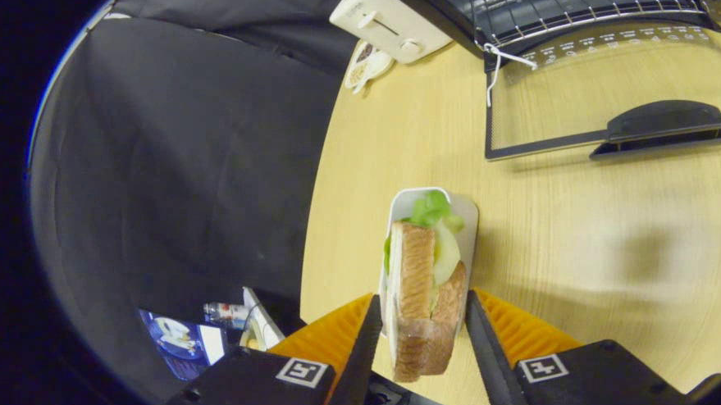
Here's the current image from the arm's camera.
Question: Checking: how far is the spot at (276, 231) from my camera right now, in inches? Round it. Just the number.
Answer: 32

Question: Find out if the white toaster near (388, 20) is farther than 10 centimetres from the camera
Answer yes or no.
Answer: yes

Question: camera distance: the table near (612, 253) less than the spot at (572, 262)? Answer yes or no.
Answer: yes

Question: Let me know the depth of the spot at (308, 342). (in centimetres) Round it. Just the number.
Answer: 10

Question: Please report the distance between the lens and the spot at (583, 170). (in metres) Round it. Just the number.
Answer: 0.14

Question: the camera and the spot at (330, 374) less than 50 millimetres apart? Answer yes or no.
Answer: no

